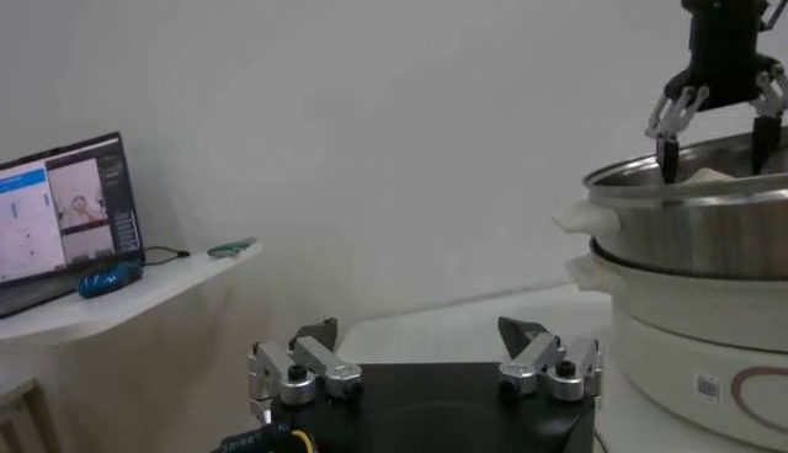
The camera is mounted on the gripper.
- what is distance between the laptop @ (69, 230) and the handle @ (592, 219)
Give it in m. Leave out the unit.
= 0.910
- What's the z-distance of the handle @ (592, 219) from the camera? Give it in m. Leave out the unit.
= 0.372
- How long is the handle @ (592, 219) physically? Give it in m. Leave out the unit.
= 0.059
